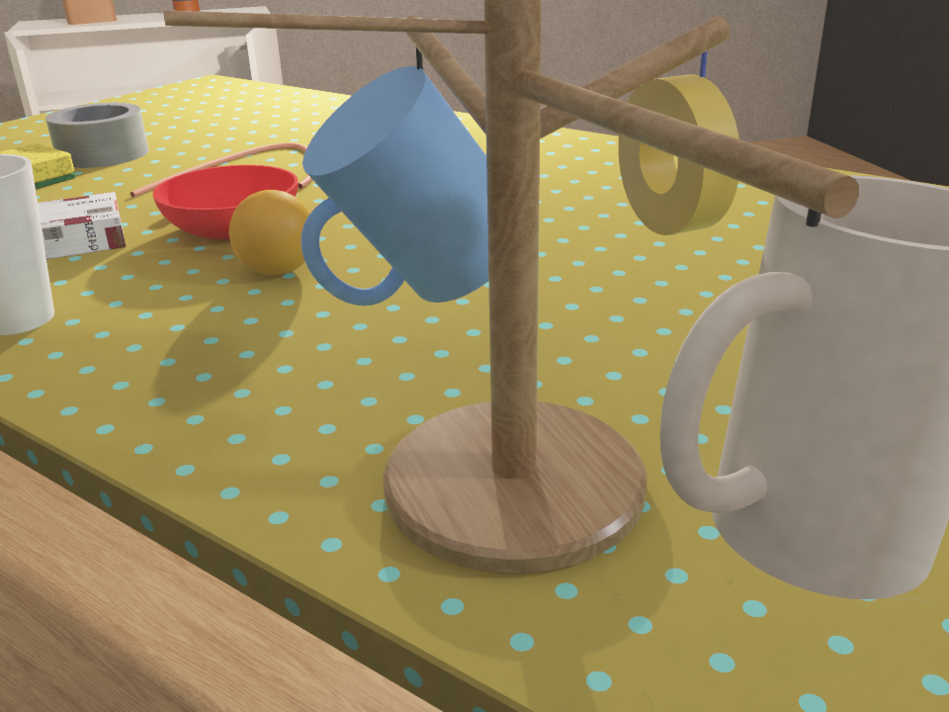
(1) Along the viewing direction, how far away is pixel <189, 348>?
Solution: ~61.4 centimetres
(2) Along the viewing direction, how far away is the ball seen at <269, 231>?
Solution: ~67.7 centimetres
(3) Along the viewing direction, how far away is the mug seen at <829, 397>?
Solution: ~23.2 centimetres
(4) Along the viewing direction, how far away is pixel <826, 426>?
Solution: ~23.5 centimetres
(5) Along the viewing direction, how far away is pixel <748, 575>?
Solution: ~40.8 centimetres
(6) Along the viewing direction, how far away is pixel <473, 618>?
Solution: ~38.9 centimetres
